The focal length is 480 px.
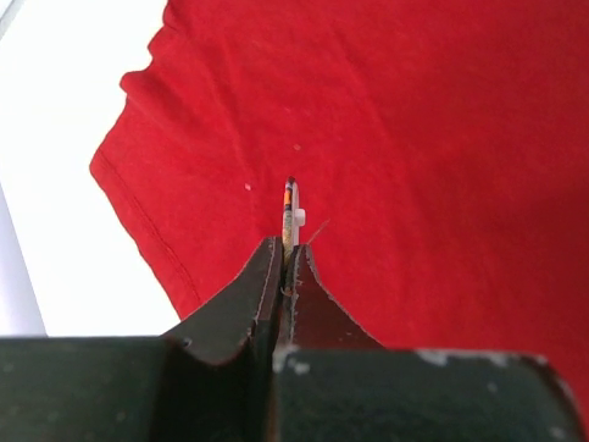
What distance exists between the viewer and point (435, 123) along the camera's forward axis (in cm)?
22.6

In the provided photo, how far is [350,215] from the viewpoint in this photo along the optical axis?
263 millimetres

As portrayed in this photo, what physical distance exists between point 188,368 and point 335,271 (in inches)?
9.29

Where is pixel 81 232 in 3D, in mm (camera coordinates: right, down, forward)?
(-196, 10, 443)

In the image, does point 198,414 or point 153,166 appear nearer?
point 198,414

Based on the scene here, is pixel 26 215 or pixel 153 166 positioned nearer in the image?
pixel 153 166

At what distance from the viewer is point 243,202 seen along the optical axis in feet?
1.012

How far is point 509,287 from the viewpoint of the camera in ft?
0.712

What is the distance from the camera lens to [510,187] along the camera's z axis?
21.0 centimetres

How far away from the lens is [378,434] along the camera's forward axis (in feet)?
0.100

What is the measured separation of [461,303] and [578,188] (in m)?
0.075

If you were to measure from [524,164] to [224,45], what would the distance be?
0.192 metres

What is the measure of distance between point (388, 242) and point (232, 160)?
117mm

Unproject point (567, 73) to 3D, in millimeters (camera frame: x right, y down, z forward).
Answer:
(111, -60, 189)

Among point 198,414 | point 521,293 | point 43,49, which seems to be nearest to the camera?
point 198,414

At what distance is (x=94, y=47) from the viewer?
388mm

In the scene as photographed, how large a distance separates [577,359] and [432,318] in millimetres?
65

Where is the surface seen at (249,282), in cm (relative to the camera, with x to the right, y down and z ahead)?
(-1.0, 1.3, 10.7)

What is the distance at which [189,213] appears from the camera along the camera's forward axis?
34.3 centimetres

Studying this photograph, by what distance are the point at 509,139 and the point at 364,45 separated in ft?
0.287

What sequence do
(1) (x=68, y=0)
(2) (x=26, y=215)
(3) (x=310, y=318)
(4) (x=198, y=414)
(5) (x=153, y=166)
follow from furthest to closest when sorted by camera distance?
(2) (x=26, y=215)
(1) (x=68, y=0)
(5) (x=153, y=166)
(3) (x=310, y=318)
(4) (x=198, y=414)

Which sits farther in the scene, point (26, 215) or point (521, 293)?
point (26, 215)

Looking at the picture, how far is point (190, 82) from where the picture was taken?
0.320 meters
